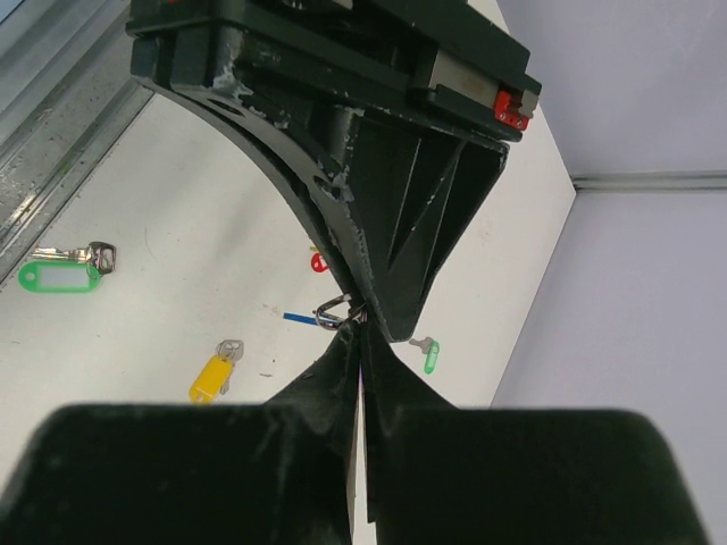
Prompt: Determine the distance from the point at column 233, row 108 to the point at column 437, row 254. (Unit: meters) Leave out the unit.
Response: 0.089

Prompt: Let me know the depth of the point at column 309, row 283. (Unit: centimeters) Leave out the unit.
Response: 47.7

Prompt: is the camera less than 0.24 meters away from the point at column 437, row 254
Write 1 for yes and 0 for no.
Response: 1

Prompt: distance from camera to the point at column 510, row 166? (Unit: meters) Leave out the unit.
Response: 0.727

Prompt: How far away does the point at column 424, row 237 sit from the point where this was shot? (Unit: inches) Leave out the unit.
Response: 6.0

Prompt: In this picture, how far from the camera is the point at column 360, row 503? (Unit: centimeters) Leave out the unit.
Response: 7.9

